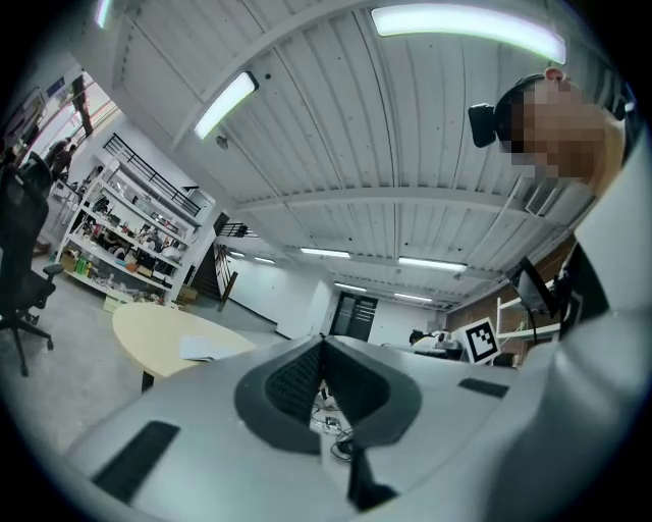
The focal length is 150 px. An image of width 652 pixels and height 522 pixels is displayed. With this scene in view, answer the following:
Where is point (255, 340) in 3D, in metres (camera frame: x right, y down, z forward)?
(-1.767, 2.051, 3.508)

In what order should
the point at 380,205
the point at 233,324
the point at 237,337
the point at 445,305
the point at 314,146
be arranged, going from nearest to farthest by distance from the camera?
the point at 237,337 < the point at 314,146 < the point at 380,205 < the point at 233,324 < the point at 445,305

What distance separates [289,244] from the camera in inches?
186.76

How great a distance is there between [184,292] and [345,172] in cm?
394.9

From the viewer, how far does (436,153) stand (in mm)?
1181

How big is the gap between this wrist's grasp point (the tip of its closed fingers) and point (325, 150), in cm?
204.2

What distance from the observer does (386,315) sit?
5369 mm

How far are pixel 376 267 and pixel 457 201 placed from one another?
3.042 metres

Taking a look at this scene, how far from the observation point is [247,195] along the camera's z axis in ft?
9.761

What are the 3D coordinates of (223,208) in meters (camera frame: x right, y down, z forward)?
(-2.283, -1.191, 3.042)

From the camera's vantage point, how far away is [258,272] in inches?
240.41

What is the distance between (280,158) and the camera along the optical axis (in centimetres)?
189.4

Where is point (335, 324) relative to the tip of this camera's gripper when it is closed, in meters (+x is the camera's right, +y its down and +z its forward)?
(0.454, 2.448, 5.590)

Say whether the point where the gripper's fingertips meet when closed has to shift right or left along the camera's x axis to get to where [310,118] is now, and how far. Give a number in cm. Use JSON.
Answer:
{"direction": "left", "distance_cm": 15.2}

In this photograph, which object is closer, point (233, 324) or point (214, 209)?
point (214, 209)

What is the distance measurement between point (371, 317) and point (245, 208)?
543.6cm

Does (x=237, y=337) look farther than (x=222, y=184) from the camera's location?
No

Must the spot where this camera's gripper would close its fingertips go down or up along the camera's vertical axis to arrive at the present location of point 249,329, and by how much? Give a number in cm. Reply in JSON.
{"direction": "down", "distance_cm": 200.3}

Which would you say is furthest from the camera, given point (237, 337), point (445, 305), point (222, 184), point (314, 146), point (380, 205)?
point (445, 305)

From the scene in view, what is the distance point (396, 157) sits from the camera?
1.392 m

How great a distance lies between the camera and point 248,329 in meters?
3.993

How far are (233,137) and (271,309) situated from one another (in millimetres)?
5193

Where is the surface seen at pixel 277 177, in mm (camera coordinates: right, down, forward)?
(-756, -1357, 2281)

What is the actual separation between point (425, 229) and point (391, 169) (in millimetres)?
1253

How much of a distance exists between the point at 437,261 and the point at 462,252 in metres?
0.682

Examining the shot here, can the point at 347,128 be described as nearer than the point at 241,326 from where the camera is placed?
Yes

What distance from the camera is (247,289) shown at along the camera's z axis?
5.974 m
